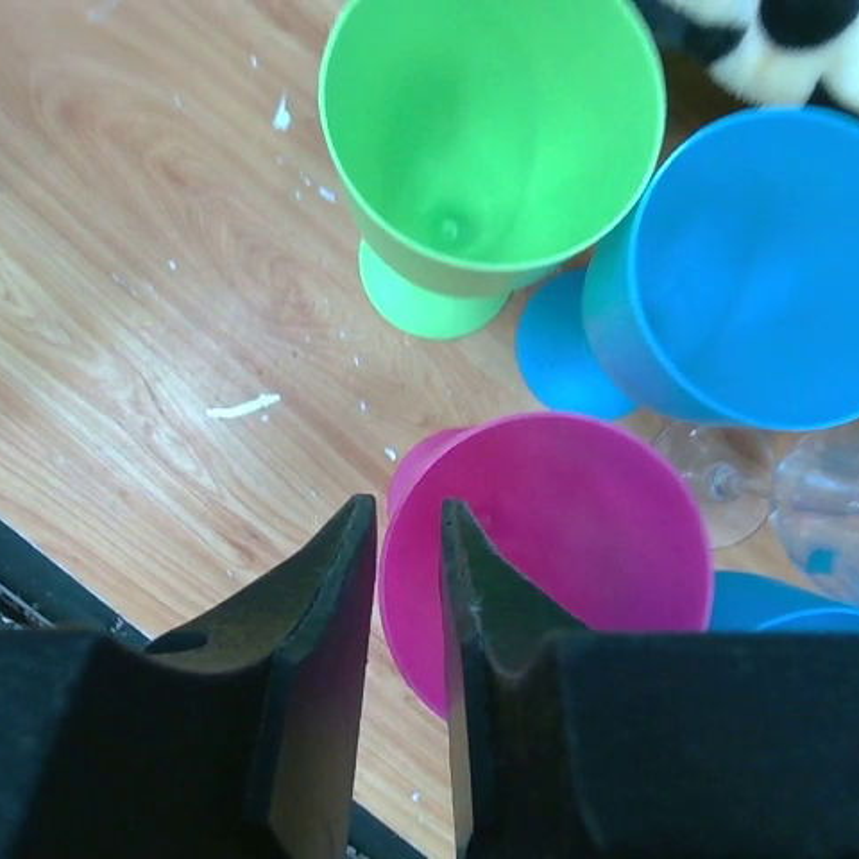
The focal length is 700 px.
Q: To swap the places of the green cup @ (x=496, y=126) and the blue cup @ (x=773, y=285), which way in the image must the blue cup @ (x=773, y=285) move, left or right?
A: left
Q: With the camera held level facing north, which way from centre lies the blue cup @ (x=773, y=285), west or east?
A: east
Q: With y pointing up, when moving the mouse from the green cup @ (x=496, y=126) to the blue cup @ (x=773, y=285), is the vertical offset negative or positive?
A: negative
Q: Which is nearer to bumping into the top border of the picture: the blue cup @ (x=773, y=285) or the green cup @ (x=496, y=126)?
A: the green cup
